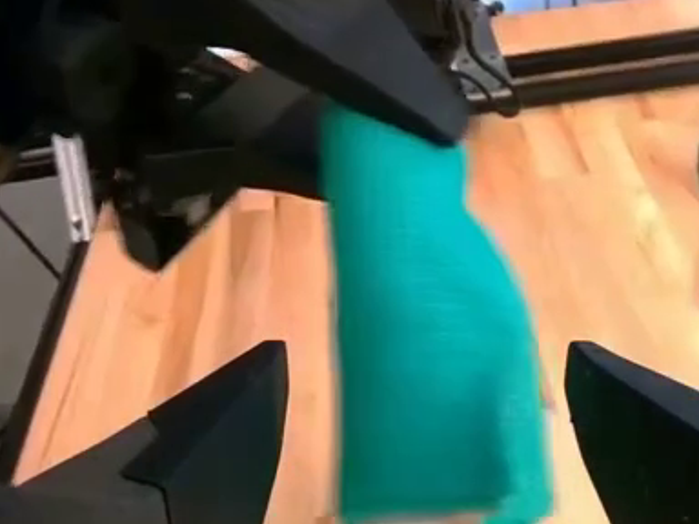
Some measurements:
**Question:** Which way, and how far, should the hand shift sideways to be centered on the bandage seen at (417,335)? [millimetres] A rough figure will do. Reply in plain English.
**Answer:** Measured sideways from the fingers, the position of the bandage seen at (417,335) is 3 millimetres to the left.

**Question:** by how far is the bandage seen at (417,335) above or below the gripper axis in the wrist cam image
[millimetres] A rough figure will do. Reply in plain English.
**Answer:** Seen from the wrist camera, the bandage seen at (417,335) sits off the gripper axis vertically, at 10 millimetres up.

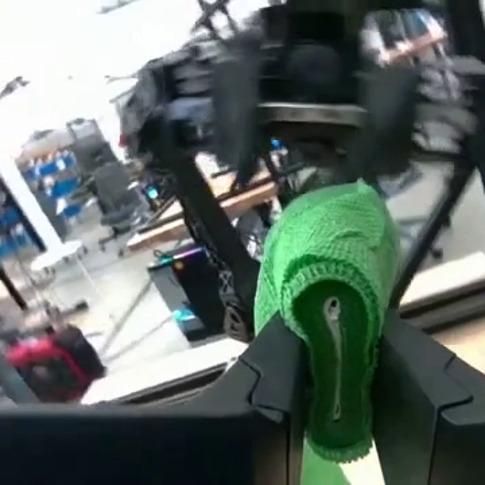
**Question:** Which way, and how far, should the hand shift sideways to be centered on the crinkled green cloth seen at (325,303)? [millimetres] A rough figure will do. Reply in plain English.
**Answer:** Measured sideways from the fingers, the position of the crinkled green cloth seen at (325,303) is 4 millimetres to the left.

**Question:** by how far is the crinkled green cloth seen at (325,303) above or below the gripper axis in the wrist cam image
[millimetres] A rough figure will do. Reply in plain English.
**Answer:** Seen from the wrist camera, the crinkled green cloth seen at (325,303) sits off the gripper axis vertically, at 16 millimetres up.

